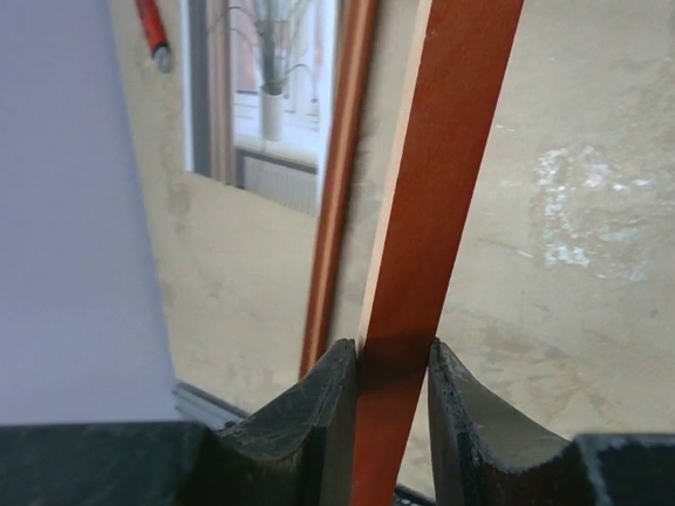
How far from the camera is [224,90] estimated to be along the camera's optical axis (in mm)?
594

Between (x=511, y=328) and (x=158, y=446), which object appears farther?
(x=511, y=328)

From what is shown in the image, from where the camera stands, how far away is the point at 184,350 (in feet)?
2.813

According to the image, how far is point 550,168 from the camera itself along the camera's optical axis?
307 mm

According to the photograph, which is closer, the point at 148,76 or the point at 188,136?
the point at 188,136

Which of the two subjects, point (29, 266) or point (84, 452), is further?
point (29, 266)

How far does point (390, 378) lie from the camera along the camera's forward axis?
10.6 centimetres

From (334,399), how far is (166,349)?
87.7 cm

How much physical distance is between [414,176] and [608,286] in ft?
0.747

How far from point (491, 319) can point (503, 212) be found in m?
0.080

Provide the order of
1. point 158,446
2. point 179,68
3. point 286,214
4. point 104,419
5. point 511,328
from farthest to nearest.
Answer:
1. point 104,419
2. point 179,68
3. point 286,214
4. point 511,328
5. point 158,446

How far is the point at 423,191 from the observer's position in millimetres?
119

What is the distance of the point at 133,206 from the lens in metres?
0.876

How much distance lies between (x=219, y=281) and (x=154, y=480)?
27.18 inches

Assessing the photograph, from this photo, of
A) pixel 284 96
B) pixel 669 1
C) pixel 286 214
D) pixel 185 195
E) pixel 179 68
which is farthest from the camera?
pixel 185 195

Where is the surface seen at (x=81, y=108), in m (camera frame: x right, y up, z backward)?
(-0.387, 0.221, -0.830)

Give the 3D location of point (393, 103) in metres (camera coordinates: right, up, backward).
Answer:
(0.045, 0.118, -0.404)

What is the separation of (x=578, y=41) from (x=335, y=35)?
217 mm

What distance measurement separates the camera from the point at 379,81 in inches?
16.18

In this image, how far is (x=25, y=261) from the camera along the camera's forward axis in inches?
31.05

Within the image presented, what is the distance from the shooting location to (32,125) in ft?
2.596

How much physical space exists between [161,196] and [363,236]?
1.515 feet

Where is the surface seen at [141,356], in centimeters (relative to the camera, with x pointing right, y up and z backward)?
(-32.3, -17.3, -88.7)
